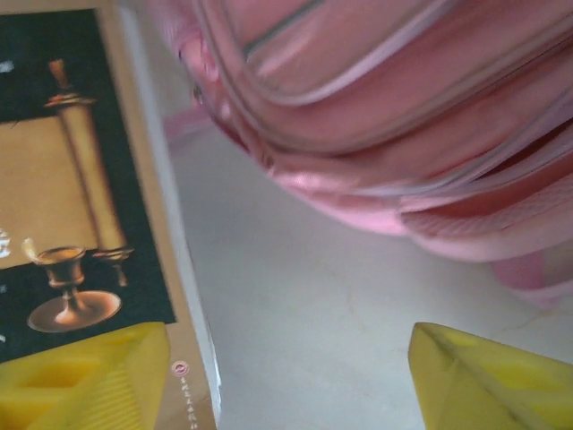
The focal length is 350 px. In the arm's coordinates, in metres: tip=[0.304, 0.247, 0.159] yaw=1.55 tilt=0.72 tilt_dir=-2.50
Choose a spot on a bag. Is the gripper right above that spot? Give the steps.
Bag: at (413, 116)
Going straight down, the gripper lands at: (399, 285)
Offset right in the image ≈ 0.020 m
Offset up in the image ≈ 0.084 m
Image right, in the arm's axes = (cos(yaw), sin(yaw)) = (cos(1.55), sin(1.55)) = (0.021, 1.000)
Image up, in the arm's axes = (-sin(yaw), cos(yaw)) = (-1.000, 0.021)
Move = offset right · image right + offset up · image up = 0.020 · (0.021, 1.000) + 0.084 · (-1.000, 0.021) = (-0.084, 0.022) m
Goal = tip + move = (0.304, 0.247) + (-0.084, 0.022) = (0.220, 0.269) m
Distance to move = √((-0.084)² + 0.022²) = 0.087 m
Lined up (within 0.02 m)? 0.087 ≥ 0.02, so no
